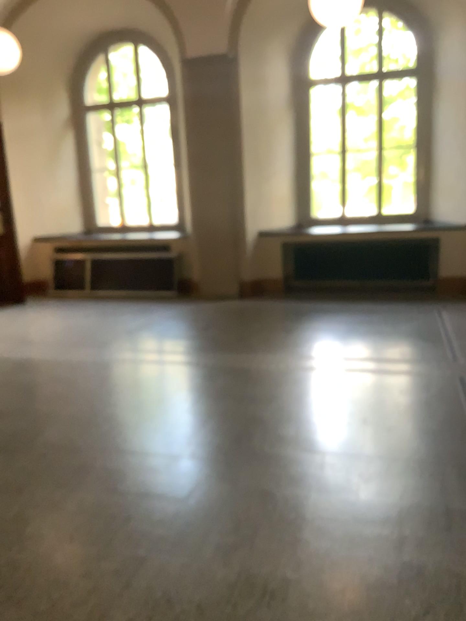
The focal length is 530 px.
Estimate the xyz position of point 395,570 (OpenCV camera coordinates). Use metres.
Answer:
(0.62, 1.01, 2.01)

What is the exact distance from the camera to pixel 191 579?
2002 millimetres

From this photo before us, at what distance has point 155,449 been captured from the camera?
3.08m

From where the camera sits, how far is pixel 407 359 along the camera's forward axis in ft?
14.3

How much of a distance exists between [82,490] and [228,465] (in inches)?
29.8

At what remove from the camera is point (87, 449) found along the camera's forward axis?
3125 millimetres

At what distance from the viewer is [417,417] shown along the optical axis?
331 centimetres

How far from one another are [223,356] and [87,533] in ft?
8.29

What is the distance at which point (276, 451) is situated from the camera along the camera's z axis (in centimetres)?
297

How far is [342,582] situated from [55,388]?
2.86m

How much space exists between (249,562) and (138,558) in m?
0.45

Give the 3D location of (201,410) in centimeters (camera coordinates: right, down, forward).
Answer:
(-21, 73, 362)

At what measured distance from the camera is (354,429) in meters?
3.19

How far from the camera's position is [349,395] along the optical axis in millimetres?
3709

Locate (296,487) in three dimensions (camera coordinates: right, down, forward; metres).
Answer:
(0.31, 0.90, 2.60)

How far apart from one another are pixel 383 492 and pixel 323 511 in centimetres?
34

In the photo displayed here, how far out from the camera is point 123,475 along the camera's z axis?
2.80 meters
